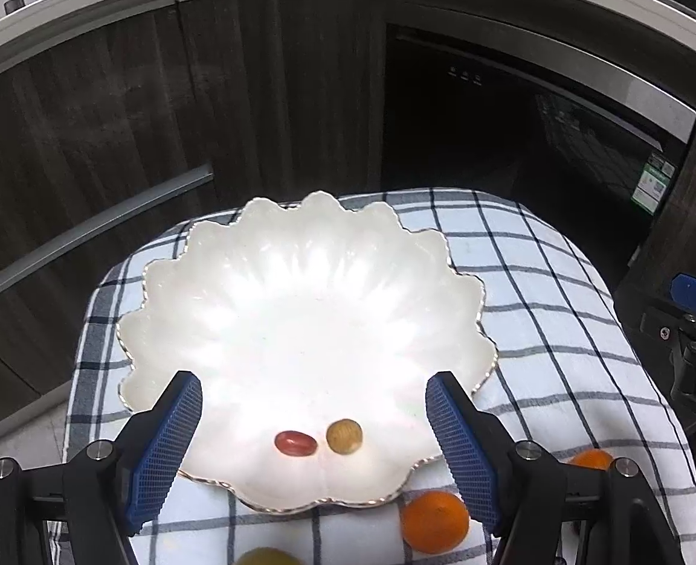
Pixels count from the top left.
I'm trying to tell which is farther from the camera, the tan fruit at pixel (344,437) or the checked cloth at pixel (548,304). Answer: checked cloth
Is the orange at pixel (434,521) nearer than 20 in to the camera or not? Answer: Yes
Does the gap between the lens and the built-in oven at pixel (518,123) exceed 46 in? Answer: No
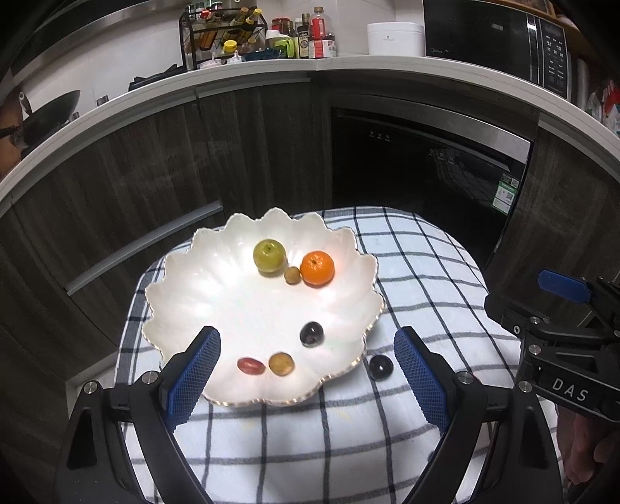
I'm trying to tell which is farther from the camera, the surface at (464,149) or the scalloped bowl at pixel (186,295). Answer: surface at (464,149)
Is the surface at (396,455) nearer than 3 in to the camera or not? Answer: No
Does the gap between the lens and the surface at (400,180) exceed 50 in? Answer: No
